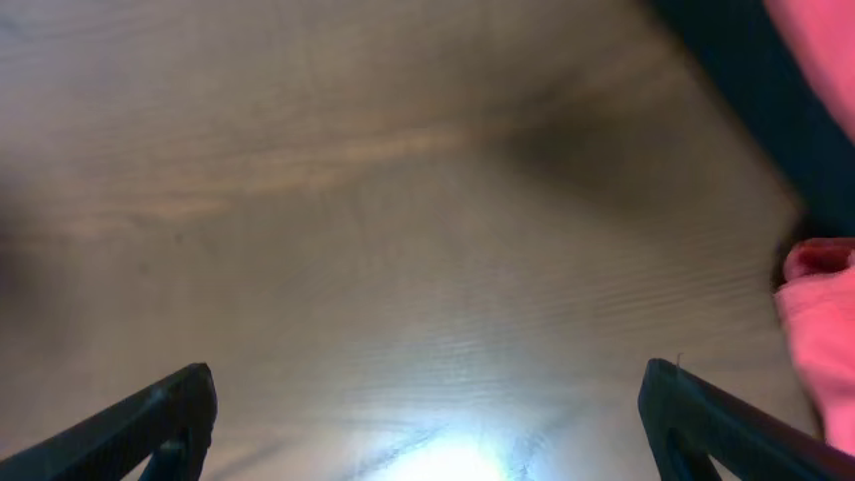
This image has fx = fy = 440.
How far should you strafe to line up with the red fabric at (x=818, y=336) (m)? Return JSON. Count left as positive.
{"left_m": -0.208}
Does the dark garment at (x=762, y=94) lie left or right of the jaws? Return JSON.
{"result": "right"}
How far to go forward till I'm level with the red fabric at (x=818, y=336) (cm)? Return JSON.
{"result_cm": 11.5}
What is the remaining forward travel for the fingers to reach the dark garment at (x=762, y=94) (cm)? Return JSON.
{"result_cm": 19.8}
